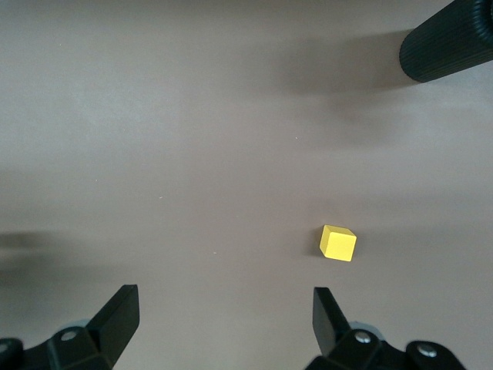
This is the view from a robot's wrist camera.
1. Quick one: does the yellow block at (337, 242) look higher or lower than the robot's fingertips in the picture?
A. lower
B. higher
B. higher
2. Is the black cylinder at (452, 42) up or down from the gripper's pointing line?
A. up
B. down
A. up
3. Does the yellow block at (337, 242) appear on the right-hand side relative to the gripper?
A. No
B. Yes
B. Yes
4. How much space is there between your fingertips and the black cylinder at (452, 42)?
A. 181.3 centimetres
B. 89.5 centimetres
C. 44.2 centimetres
C. 44.2 centimetres
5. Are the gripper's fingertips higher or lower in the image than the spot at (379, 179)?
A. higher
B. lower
B. lower
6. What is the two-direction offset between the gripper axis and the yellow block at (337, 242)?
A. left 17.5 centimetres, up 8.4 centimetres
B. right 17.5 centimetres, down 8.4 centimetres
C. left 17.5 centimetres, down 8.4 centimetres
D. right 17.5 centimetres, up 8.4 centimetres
B. right 17.5 centimetres, down 8.4 centimetres
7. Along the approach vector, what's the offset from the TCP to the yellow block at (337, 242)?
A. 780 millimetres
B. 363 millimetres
B. 363 millimetres
